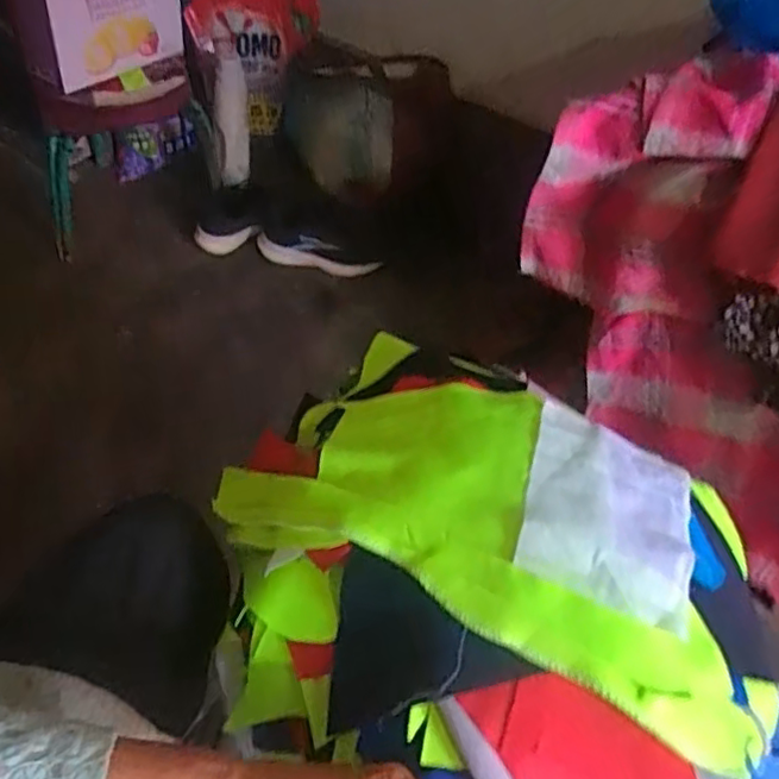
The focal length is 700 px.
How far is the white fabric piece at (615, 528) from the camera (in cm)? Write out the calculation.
Edges: (538, 393), (684, 631)
True size ≈ 18.2 cm
Apparent size = √((684 - 538)² + (631 - 393)²) = 279 px
Depth = focal length · true size / apparent size = 700 · 18.2 / 279 = 45.7 cm
